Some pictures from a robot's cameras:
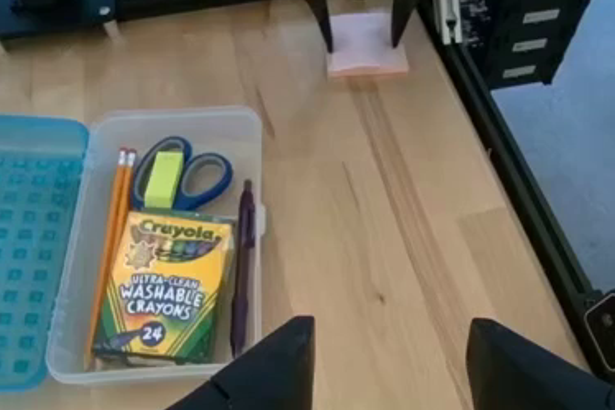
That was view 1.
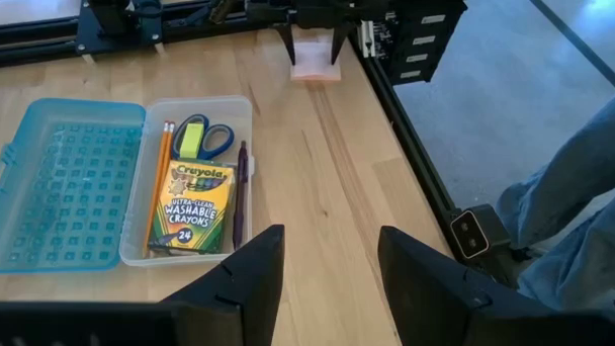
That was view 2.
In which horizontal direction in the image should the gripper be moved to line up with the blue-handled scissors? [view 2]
left
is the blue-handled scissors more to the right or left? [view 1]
left
